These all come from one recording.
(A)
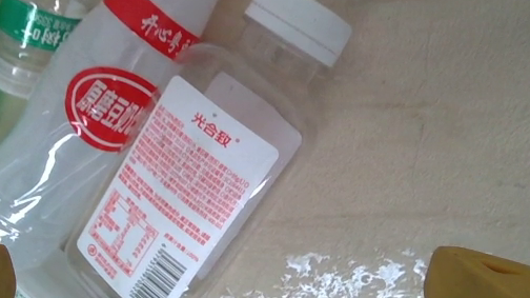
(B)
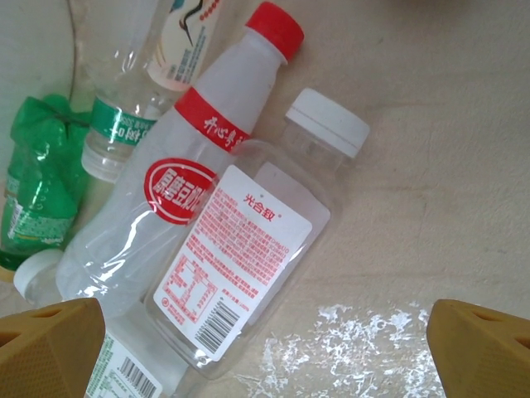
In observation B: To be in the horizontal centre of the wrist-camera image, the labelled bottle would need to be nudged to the right.
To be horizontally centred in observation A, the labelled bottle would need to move right.
